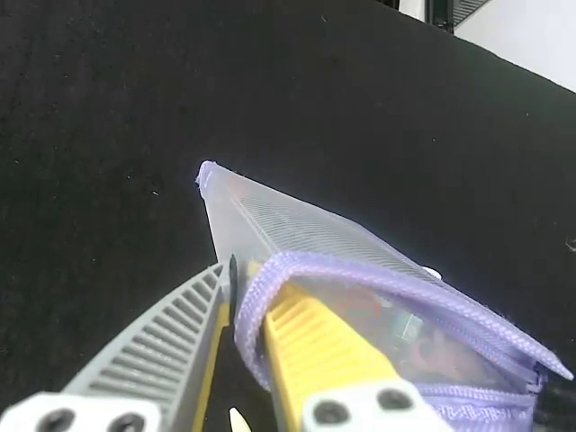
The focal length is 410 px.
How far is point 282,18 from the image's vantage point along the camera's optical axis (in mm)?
342

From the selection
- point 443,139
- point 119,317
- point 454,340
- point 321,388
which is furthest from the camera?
point 443,139

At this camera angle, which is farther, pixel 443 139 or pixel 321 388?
pixel 443 139

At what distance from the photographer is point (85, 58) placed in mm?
288

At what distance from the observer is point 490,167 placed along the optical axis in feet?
1.242

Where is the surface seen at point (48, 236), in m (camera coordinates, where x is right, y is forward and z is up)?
(-0.146, 0.260, -0.016)

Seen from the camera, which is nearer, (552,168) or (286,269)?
(286,269)

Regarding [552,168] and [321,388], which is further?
[552,168]

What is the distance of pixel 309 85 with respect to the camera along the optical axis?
0.338 metres

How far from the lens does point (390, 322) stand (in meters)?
0.148

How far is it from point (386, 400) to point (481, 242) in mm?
319

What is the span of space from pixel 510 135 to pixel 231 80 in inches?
10.66

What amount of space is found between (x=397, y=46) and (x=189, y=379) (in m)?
0.362

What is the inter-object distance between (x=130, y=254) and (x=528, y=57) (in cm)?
103.4

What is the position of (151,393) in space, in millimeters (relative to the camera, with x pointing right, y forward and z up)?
(-25, 81, -36)

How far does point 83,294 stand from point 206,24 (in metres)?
0.218

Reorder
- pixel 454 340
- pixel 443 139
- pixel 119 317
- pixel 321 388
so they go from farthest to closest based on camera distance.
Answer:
pixel 443 139 → pixel 119 317 → pixel 454 340 → pixel 321 388

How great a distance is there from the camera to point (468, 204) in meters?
0.363

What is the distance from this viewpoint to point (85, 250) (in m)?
0.264

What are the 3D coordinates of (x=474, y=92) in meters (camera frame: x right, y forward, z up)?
(0.186, 0.390, 0.112)

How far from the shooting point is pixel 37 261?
255mm

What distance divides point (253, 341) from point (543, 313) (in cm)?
35.3

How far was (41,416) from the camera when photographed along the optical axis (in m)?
0.068
